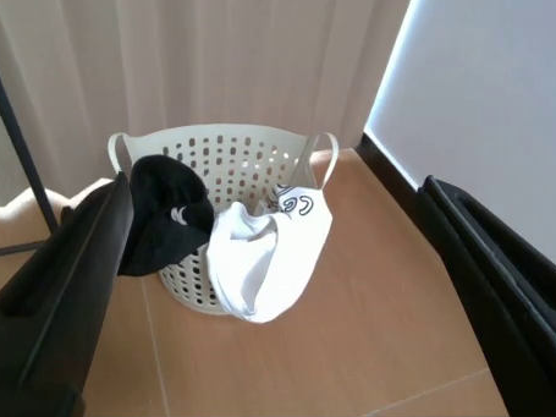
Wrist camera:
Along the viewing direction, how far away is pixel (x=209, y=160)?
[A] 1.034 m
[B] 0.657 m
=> [A] 1.034 m
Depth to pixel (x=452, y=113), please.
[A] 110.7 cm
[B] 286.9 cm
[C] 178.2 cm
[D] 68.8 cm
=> [A] 110.7 cm
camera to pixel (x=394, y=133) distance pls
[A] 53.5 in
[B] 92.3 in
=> [A] 53.5 in
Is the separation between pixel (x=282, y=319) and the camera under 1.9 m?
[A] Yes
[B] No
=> [A] Yes
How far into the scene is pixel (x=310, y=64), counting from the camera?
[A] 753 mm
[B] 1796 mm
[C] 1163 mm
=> [C] 1163 mm
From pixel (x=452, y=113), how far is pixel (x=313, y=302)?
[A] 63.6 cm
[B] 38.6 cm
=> [A] 63.6 cm
